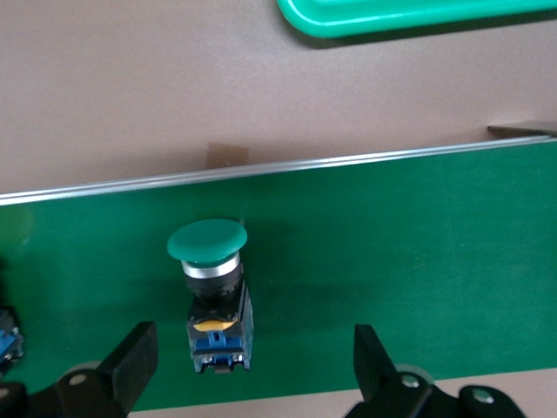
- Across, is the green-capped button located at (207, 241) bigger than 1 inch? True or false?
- true
